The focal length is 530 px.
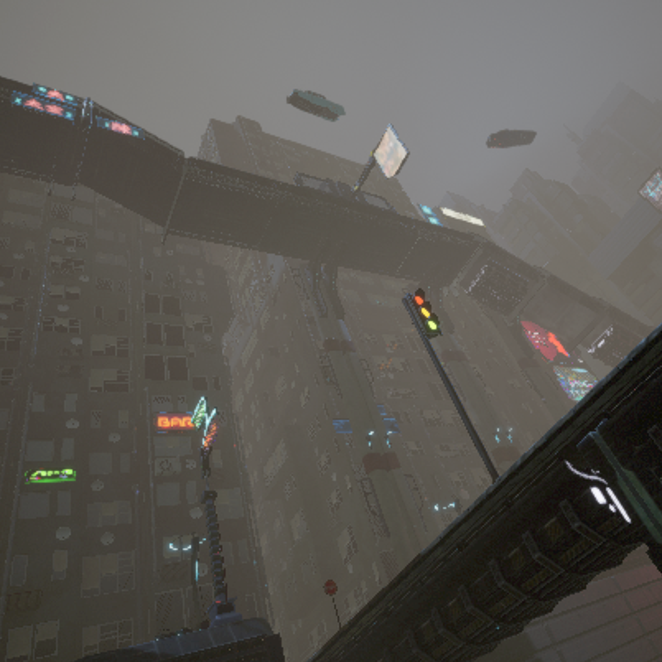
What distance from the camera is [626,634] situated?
77.8 ft

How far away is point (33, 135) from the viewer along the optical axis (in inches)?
1267

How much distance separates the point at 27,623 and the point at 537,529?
22.8 metres

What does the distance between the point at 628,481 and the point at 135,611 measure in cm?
2549

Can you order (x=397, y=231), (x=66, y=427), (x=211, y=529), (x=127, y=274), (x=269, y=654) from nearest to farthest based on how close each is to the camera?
(x=269, y=654) < (x=211, y=529) < (x=66, y=427) < (x=397, y=231) < (x=127, y=274)

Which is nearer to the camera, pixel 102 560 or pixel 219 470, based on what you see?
pixel 102 560

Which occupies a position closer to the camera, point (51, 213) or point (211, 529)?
point (211, 529)

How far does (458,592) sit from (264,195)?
27508mm

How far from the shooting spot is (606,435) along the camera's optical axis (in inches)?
414

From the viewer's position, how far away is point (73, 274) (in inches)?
1524

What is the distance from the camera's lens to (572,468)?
34.9ft

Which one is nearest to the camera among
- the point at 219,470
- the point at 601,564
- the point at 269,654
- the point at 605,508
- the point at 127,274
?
the point at 605,508

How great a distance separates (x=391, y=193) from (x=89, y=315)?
47.6 metres

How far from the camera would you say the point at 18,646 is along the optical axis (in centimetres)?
2440

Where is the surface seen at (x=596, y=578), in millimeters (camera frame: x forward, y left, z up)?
(25927, -13521, -12436)

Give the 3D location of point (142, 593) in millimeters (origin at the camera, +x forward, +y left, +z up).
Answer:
(28662, 8932, -12726)

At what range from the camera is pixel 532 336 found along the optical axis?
62332 mm

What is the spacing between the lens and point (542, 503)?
11266 millimetres

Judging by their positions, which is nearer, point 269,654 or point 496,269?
point 269,654

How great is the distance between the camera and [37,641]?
24.6m

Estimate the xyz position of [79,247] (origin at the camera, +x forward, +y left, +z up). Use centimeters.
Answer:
(4128, 1794, 633)

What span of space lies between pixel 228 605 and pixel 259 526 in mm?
30322

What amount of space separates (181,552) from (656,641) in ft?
77.2
